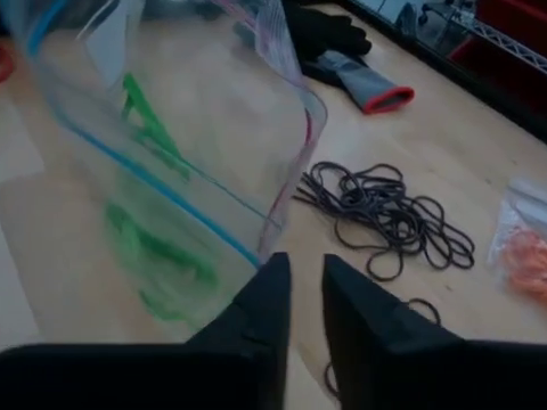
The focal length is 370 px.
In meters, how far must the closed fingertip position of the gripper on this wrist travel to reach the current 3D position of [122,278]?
0.187

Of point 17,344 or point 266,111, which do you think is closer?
point 17,344

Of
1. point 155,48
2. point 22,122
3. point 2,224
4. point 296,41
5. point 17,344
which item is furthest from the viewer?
point 296,41

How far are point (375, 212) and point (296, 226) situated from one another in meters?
0.074

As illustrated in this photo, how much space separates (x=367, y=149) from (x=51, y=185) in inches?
12.13

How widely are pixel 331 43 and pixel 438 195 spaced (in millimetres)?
274

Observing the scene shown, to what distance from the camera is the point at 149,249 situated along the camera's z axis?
27.4cm

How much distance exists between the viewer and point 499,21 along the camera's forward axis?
1150 millimetres

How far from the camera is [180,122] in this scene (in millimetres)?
370

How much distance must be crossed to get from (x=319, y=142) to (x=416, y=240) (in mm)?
144

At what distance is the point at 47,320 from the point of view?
0.226 metres

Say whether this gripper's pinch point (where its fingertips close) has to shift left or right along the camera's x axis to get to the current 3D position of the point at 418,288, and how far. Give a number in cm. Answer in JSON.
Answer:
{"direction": "right", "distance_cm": 10.9}

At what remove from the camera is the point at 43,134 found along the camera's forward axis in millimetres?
327

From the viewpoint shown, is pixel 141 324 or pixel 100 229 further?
pixel 100 229

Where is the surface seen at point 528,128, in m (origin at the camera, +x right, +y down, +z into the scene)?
(0.352, -0.106, 0.514)

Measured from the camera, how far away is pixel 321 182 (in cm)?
35.7

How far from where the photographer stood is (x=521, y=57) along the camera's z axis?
1115 mm

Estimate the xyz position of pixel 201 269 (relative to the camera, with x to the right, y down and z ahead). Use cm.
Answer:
(-5.3, 4.7, 27.0)

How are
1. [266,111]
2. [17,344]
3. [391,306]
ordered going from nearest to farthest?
[391,306] → [17,344] → [266,111]

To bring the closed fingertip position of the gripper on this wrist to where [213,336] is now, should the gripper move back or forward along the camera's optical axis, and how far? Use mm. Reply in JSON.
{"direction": "back", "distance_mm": 49}

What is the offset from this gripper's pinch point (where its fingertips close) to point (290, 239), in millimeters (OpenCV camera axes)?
(5, 10, 198)

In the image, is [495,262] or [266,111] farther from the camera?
[266,111]

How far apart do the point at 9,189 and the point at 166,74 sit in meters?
0.211

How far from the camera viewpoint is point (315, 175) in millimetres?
363

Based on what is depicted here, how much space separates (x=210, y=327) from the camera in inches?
2.51

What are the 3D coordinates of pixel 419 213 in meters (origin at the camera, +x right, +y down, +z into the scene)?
(0.140, 0.008, 0.358)

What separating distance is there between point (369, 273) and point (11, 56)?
429 mm
